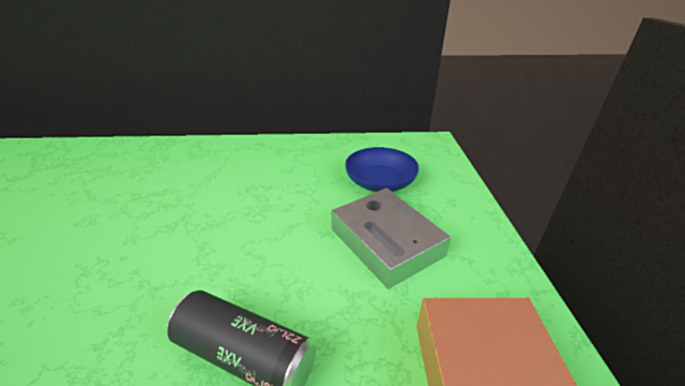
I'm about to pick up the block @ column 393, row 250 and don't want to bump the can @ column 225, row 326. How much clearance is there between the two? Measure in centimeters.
11.4cm
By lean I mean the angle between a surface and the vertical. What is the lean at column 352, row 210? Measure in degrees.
90 deg
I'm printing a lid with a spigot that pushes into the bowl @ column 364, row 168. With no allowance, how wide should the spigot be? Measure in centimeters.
11.8cm
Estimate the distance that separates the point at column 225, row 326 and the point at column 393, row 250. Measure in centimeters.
20.7cm
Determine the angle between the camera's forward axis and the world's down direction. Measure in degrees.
54 deg
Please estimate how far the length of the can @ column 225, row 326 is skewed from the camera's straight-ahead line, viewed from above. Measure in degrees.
65 deg
